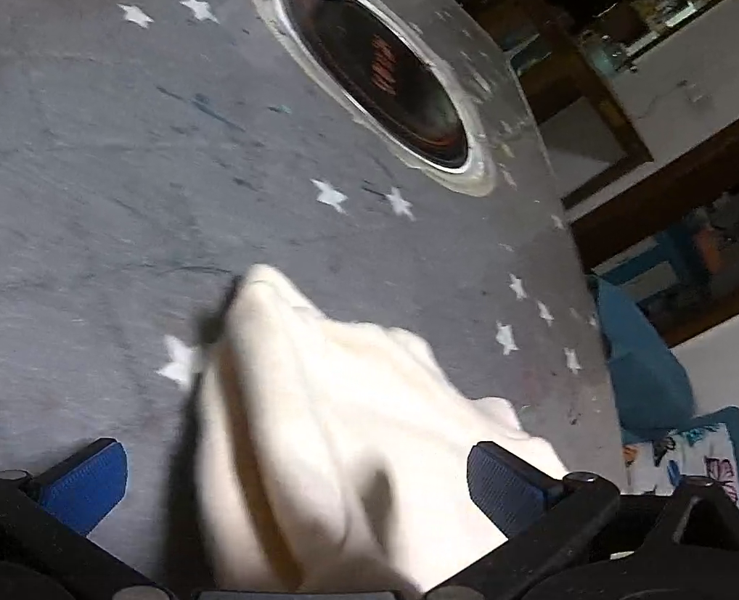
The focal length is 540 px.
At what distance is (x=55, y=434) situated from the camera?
0.440ft

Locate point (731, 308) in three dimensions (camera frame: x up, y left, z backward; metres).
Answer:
(-0.022, -1.419, -1.755)

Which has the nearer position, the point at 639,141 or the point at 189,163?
the point at 189,163

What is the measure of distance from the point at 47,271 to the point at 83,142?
0.064 metres

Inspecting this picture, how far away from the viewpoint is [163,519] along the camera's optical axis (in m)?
0.147

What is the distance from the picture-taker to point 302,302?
22.7 cm

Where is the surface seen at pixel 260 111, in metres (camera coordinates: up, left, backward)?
(0.106, 0.059, -0.285)

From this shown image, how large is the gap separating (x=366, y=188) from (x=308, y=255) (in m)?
0.088

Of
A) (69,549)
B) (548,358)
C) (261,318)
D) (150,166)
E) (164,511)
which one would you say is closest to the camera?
(69,549)

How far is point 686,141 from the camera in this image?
219.6 cm

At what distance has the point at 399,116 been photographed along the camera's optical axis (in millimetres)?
434

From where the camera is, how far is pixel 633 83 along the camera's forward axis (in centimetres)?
256.8

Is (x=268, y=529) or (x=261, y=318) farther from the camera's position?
(x=261, y=318)

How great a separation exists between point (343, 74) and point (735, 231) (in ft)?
13.075

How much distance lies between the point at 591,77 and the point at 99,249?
2326 mm

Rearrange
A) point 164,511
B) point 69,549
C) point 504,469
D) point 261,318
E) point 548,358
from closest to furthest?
point 69,549 → point 504,469 → point 164,511 → point 261,318 → point 548,358

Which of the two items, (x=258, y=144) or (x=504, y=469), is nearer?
(x=504, y=469)

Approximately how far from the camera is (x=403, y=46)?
1.792 ft

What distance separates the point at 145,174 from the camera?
8.03 inches

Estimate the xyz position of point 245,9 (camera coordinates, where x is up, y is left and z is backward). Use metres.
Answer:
(0.206, 0.082, -0.333)

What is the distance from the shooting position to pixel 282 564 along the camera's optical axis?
140 millimetres

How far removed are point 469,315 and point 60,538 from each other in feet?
0.999

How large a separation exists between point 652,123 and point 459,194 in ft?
8.309
